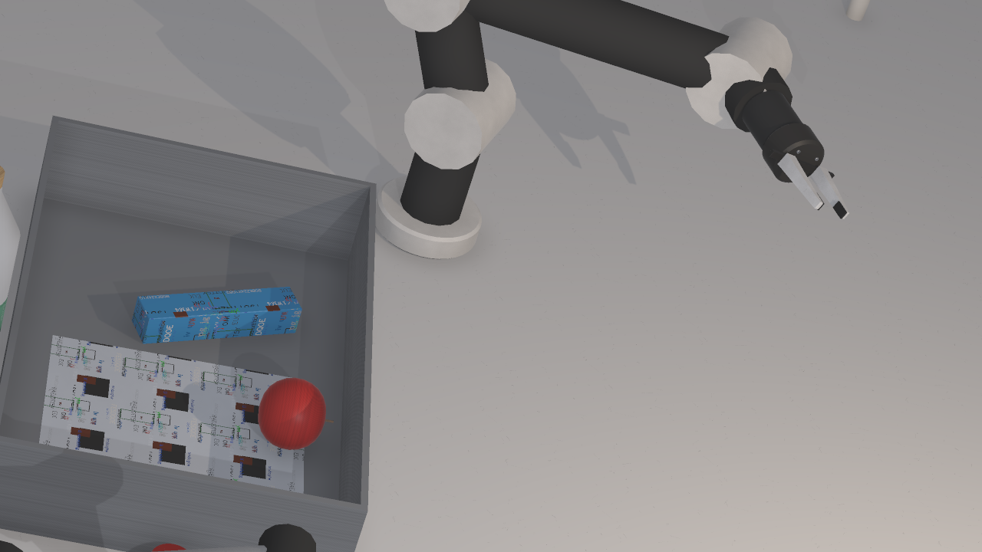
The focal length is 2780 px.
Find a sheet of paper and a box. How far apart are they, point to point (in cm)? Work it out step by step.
Sheet of paper: pixel (163, 413), depth ≈ 313.8 cm
Box: pixel (215, 314), depth ≈ 324.2 cm
Offset across the image ≈ 12.1 cm
Depth offset = 324.2 − 313.8 = 10.4 cm
Straight-line distance = √(offset across the image² + depth offset²) = √(12.1² + 10.4²) = 16.0 cm
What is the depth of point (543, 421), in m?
3.316
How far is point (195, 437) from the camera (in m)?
3.120
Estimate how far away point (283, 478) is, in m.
3.105
